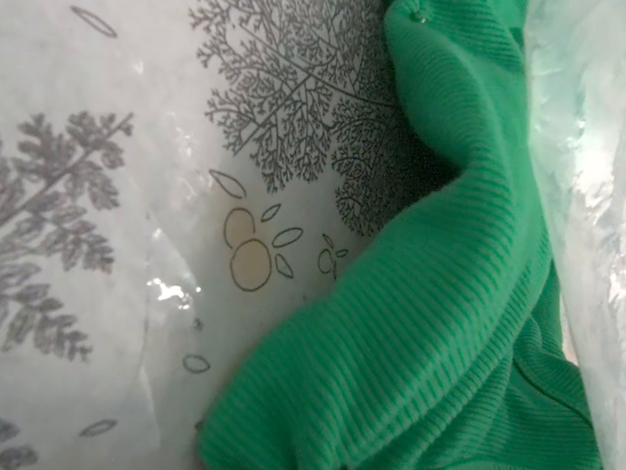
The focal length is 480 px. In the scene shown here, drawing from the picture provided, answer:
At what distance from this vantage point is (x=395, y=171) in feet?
0.470

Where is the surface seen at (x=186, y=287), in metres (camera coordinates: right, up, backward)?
(-0.021, -0.008, -0.081)

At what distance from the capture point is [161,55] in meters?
0.077

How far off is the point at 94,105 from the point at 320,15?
6.5 centimetres

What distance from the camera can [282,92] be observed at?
0.335ft

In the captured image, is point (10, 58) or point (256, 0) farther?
point (256, 0)

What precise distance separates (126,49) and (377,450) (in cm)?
7.7

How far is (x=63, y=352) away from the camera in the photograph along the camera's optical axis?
6.5cm

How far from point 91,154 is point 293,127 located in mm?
48

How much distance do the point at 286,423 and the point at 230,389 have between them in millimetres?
11

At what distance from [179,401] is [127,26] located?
5.6 centimetres

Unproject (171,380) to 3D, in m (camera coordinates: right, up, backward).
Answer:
(-0.023, -0.022, -0.078)

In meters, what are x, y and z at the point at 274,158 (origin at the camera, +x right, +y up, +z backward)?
(-0.008, 0.015, -0.100)

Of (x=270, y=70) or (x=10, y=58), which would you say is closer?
(x=10, y=58)

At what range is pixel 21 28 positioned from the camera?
0.060 meters

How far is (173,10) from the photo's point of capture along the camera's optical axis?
0.258ft

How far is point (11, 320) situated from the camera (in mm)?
60

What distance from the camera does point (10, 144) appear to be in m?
0.059

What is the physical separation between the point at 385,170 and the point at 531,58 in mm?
77

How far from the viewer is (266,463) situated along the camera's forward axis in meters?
0.082

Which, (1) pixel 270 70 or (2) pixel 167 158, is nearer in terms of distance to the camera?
(2) pixel 167 158
